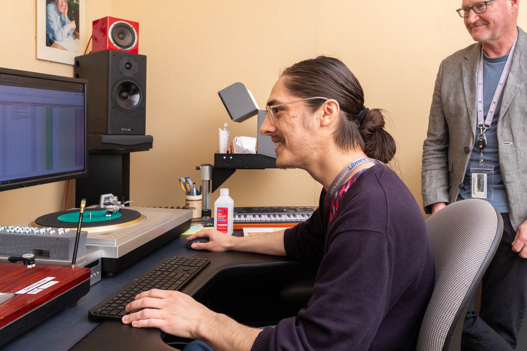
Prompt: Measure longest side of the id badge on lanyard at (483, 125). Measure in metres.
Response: 0.53 m, roughly.

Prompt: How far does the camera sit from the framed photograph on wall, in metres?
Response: 2.06 m or so.

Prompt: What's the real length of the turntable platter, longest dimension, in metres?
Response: About 0.29 m, I think.

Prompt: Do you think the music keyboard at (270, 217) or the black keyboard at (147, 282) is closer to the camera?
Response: Pretty sure it's the black keyboard.

